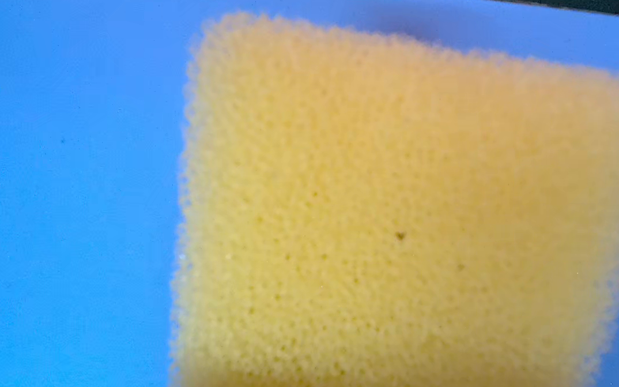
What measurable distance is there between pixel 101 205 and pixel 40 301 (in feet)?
0.10

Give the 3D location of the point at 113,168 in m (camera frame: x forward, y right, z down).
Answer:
(0.135, -0.064, -0.007)

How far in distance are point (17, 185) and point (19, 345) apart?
48mm

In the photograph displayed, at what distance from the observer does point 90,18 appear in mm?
155

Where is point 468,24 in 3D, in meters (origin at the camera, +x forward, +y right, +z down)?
(0.141, 0.058, -0.056)

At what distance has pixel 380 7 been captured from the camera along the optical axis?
0.15m

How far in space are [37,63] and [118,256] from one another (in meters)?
0.08

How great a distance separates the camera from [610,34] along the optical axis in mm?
133

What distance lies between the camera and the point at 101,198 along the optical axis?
132 mm

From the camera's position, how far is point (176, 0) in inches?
6.06

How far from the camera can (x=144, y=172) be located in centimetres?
13.3

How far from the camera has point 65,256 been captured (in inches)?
4.98

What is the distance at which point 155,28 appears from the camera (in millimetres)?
151

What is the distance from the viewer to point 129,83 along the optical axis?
0.14 m

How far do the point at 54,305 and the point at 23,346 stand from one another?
13 mm

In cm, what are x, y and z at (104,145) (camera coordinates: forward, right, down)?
(13.8, -6.8, -1.4)

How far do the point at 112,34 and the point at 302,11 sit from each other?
0.07m
